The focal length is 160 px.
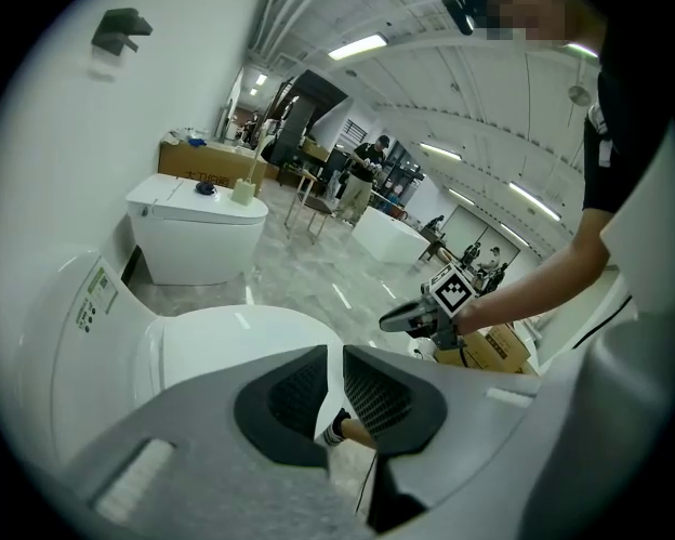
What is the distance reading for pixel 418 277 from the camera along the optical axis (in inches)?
114.76

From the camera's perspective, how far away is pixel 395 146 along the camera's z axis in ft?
14.781

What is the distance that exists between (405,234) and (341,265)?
4.054 ft

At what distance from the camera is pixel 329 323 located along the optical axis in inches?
43.00

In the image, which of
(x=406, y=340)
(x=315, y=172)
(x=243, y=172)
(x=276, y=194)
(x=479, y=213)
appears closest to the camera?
(x=243, y=172)

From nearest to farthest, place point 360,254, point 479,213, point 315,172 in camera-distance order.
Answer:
point 360,254 < point 315,172 < point 479,213

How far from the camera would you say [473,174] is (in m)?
3.518

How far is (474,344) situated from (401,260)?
201.6 cm

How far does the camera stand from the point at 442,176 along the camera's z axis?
15.399ft

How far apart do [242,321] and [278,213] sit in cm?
201.8

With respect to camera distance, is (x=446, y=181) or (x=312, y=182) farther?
(x=446, y=181)

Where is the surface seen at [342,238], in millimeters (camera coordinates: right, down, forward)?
(75, -479, 2458)

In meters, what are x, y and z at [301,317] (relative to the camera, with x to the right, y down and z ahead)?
(-0.108, 0.143, 0.473)

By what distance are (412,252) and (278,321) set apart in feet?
9.840

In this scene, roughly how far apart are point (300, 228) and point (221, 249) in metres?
1.367

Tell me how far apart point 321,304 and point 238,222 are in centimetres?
78.6

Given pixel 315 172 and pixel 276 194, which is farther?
pixel 315 172

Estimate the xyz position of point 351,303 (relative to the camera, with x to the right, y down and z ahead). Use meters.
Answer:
(0.116, 0.287, 1.378)

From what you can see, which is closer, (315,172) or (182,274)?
(182,274)

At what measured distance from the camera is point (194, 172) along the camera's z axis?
2.755 feet

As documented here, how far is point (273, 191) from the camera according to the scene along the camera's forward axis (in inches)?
109.59

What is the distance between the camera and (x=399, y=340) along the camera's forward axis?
4.233 ft

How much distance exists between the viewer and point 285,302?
3.412 feet
